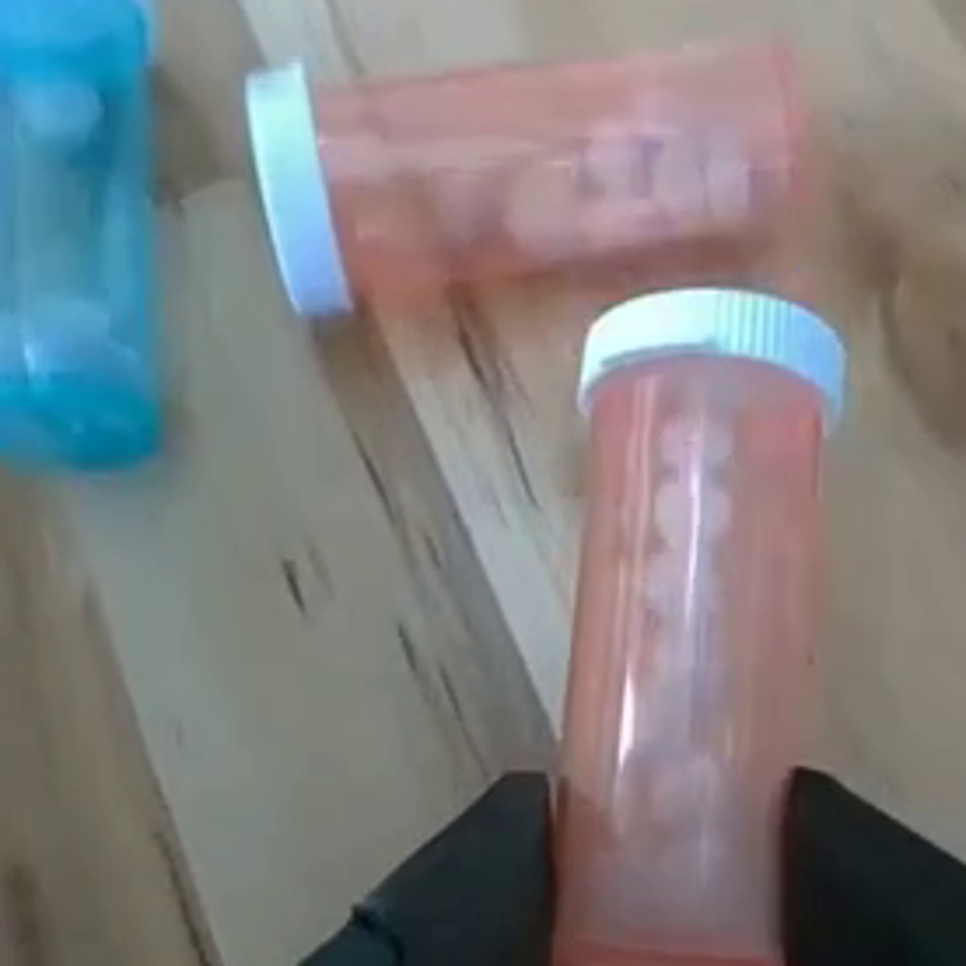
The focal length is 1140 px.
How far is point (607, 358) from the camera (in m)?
0.116
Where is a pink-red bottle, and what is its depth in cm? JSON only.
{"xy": [677, 677], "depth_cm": 10.4}
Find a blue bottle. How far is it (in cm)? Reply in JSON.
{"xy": [50, 211], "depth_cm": 13.4}
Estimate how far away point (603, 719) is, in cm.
10.5
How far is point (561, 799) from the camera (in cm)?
10.5
